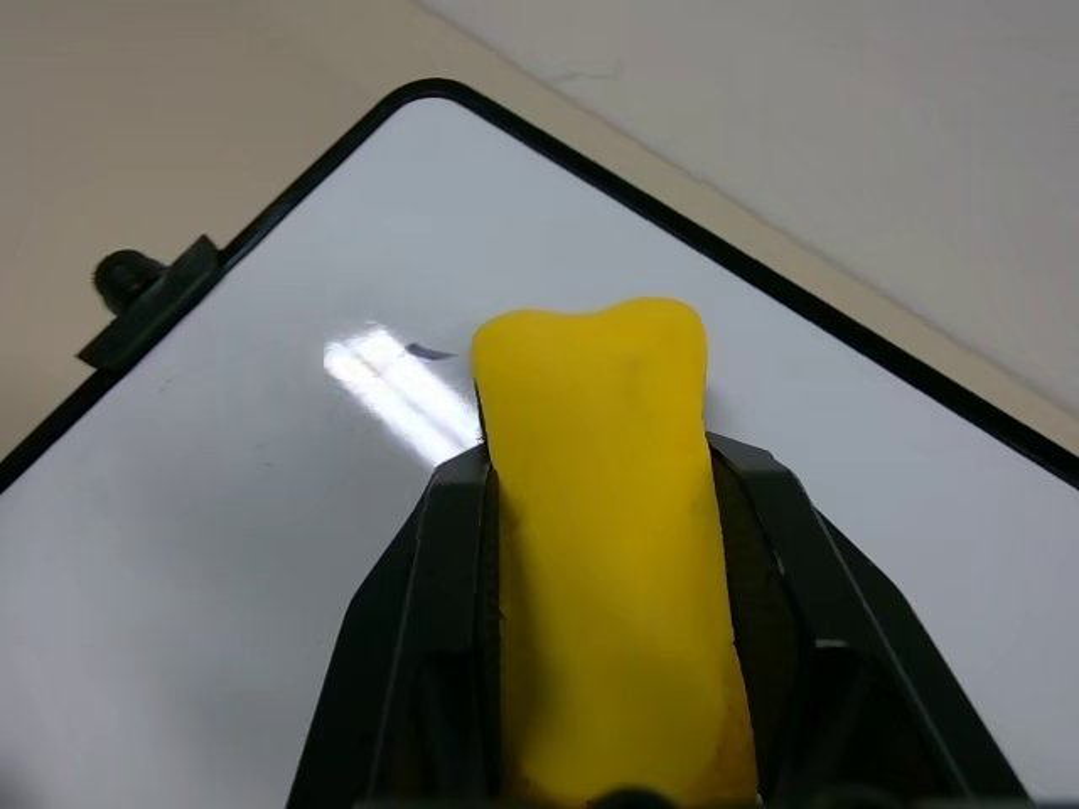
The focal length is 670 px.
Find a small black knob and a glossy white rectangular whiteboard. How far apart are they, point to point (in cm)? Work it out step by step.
Small black knob: at (125, 273), depth ≈ 12.5 cm
Glossy white rectangular whiteboard: at (122, 690), depth ≈ 10.3 cm
Offset across the image ≈ 7.1 cm
Depth offset = 12.5 - 10.3 = 2.2 cm
Total distance = √(offset across the image² + depth offset²) = √(7.1² + 2.2²) = 7.4 cm
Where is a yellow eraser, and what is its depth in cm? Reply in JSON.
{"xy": [624, 691], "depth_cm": 7.9}
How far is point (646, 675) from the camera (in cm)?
7.9
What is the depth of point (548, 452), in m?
0.091
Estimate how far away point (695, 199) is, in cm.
14.1
